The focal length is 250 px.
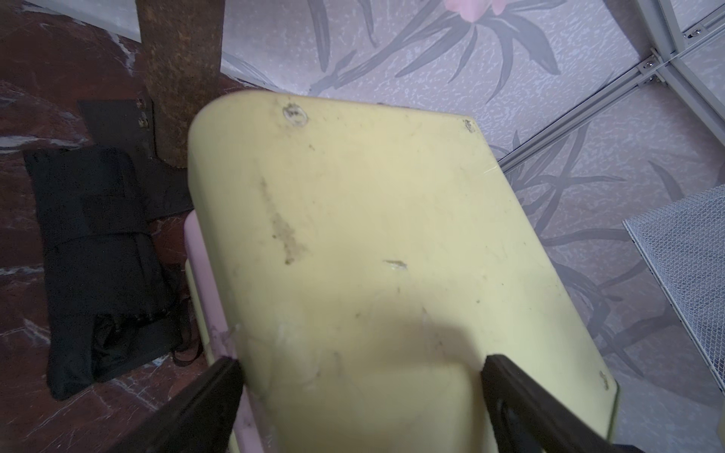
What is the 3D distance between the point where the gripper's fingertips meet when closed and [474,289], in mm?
61

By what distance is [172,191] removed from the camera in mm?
276

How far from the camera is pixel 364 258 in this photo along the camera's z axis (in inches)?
3.64

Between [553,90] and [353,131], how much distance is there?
0.679 m

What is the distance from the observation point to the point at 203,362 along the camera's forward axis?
0.772ft

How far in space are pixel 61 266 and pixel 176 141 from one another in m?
0.133

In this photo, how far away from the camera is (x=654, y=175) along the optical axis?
20.82 inches

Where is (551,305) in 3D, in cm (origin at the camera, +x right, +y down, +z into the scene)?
(11.4, 4.5, 15.2)

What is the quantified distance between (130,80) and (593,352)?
1.649 ft

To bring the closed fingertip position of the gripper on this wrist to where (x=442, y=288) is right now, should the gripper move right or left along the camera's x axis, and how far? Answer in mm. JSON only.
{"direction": "right", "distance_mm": 34}

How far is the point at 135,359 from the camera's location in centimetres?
18.8

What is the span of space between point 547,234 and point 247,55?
785mm

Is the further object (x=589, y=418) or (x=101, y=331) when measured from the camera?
(x=101, y=331)

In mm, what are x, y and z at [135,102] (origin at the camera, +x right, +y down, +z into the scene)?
(-262, -133, 293)

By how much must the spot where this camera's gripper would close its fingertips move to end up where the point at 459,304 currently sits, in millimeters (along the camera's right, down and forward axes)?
(41, -19, 12)

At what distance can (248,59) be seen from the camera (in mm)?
403

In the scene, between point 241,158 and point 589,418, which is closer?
point 241,158

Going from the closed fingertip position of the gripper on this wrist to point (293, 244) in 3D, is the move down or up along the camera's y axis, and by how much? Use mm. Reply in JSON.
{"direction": "up", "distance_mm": 45}

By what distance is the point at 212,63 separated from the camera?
8.04 inches

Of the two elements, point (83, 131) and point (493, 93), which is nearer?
point (83, 131)

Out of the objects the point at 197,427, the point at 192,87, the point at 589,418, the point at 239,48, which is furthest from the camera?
the point at 239,48

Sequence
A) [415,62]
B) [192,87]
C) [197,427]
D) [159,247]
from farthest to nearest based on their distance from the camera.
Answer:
1. [415,62]
2. [159,247]
3. [192,87]
4. [197,427]

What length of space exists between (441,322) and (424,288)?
0.013 metres

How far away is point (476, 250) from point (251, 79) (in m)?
0.427

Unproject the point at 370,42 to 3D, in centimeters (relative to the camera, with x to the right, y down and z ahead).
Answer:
(1.5, -28.3, 41.8)

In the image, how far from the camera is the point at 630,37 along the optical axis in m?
0.489

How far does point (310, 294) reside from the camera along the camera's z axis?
7.7 centimetres
